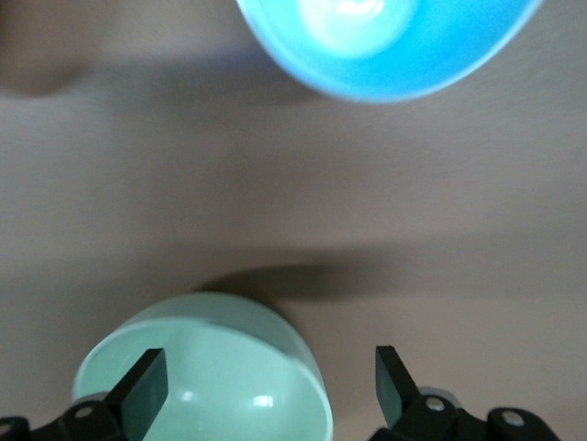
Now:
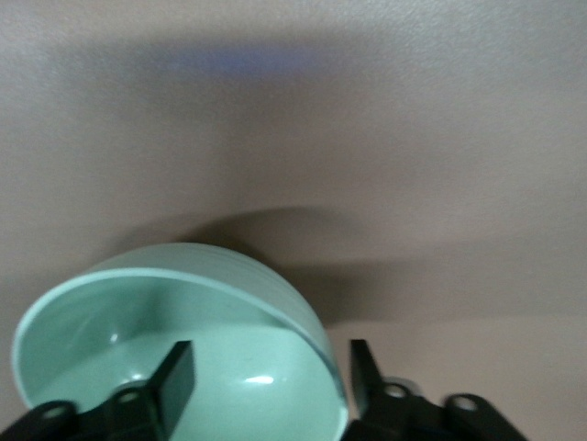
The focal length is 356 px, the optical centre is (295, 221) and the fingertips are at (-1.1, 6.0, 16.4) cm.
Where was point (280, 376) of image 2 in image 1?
[278, 397]
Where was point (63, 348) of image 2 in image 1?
[112, 377]
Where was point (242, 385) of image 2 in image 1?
[246, 405]
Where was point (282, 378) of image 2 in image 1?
[280, 398]
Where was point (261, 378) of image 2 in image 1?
[262, 399]
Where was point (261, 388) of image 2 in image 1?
[262, 408]
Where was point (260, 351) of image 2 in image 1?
[262, 378]
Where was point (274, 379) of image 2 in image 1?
[273, 401]
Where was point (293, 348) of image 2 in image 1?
[289, 375]
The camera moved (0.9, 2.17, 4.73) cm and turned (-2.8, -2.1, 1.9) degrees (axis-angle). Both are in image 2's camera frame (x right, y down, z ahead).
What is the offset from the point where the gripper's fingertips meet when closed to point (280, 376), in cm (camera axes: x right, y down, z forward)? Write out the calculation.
In image 1: (278, 397)
Lens distortion: small
With the camera's turn undone = (278, 397) rotated by (2.8, 2.1, -1.9) degrees = (297, 376)
Disparity in x = 297 - 280 = 17 px
Pixels from centre = 297 - 295 = 2 px
Depth = (focal length × move right - pixels from centre × move ahead) / disparity = (356 × 0.9 - 2 × 4.73) / 17 = (320.4 - 9.46) / 17 = 310.94 / 17 = 18.3 cm
Right of the camera = (x - centre x) × depth / focal length = (280 - 295) × 18.3 / 356 = -0.8 cm
Down from the camera = (y - centre y) × depth / focal length = (376 - 221) × 18.3 / 356 = 8.0 cm
From the fingertips = (right, down, depth) - fingertips = (-0.8, 8.0, 18.3) - (-1.1, 6.0, 16.4) = (0.3, 2.0, 1.9) cm
Would closing now pinch that exact spot? no
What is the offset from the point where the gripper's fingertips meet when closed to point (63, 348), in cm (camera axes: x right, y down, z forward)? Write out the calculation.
In image 1: (112, 377)
Lens distortion: small
With the camera's turn undone = (112, 377) rotated by (2.8, 2.1, -1.9) degrees = (136, 360)
Disparity in x = 136 - 63 = 73 px
Pixels from centre = 136 - 295 = -159 px
Depth = (focal length × move right - pixels from centre × move ahead) / disparity = (356 × 0.9 - (-159) × 4.73) / 73 = (320.4 - (-752.07)) / 73 = 1072.47 / 73 = 14.7 cm
Right of the camera = (x - centre x) × depth / focal length = (63 - 295) × 14.7 / 356 = -9.6 cm
Down from the camera = (y - centre y) × depth / focal length = (348 - 221) × 14.7 / 356 = 5.2 cm
From the fingertips = (right, down, depth) - fingertips = (-9.6, 5.2, 14.7) - (-1.1, 6.0, 16.4) = (-8.5, -0.8, -1.7) cm
Would closing now pinch that exact spot? no
